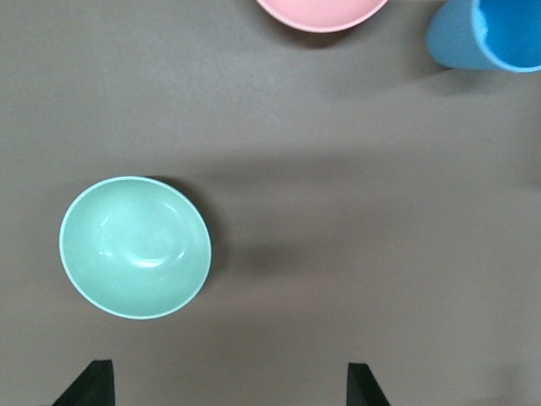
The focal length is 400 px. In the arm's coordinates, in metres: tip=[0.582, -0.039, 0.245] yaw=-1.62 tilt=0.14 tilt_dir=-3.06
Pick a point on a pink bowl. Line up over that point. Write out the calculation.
Pink bowl: pixel (311, 4)
Going straight down, the gripper lands at: (242, 224)
Error right in the image ≈ 0.063 m
Error up in the image ≈ 0.197 m
Image right, in the arm's axes = (cos(yaw), sin(yaw)) = (cos(-1.62), sin(-1.62)) = (-0.049, -0.999)
Image up, in the arm's axes = (-sin(yaw), cos(yaw)) = (0.999, -0.049)
Move = error right × image right + error up × image up = 0.063 × (-0.049, -0.999) + 0.197 × (0.999, -0.049) = (0.194, -0.073) m
Target = tip + move = (0.582, -0.039) + (0.194, -0.073) = (0.776, -0.112) m
Distance to move = √(0.194² + (-0.073)²) = 0.207 m
Lined up already (within 0.02 m)? 0.207 ≥ 0.02, so no
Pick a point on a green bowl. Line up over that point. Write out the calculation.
Green bowl: pixel (136, 248)
Going straight down, the gripper lands at: (242, 224)
Error right in the image ≈ -0.107 m
Error up in the image ≈ -0.021 m
Image right, in the arm's axes = (cos(yaw), sin(yaw)) = (cos(-1.62), sin(-1.62)) = (-0.049, -0.999)
Image up, in the arm's axes = (-sin(yaw), cos(yaw)) = (0.999, -0.049)
Move = error right × image right + error up × image up = -0.107 × (-0.049, -0.999) + (-0.021) × (0.999, -0.049) = (-0.016, 0.108) m
Target = tip + move = (0.582, -0.039) + (-0.016, 0.108) = (0.566, 0.069) m
Distance to move = √((-0.016)² + 0.108²) = 0.109 m
Lined up already (within 0.02 m)? 0.109 ≥ 0.02, so no
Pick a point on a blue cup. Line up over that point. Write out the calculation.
Blue cup: pixel (518, 25)
Going straight down, the gripper lands at: (242, 224)
Error right in the image ≈ 0.230 m
Error up in the image ≈ 0.176 m
Image right, in the arm's axes = (cos(yaw), sin(yaw)) = (cos(-1.62), sin(-1.62)) = (-0.049, -0.999)
Image up, in the arm's axes = (-sin(yaw), cos(yaw)) = (0.999, -0.049)
Move = error right × image right + error up × image up = 0.230 × (-0.049, -0.999) + 0.176 × (0.999, -0.049) = (0.165, -0.238) m
Target = tip + move = (0.582, -0.039) + (0.165, -0.238) = (0.747, -0.277) m
Distance to move = √(0.165² + (-0.238)²) = 0.290 m
Lined up already (within 0.02 m)? 0.290 ≥ 0.02, so no
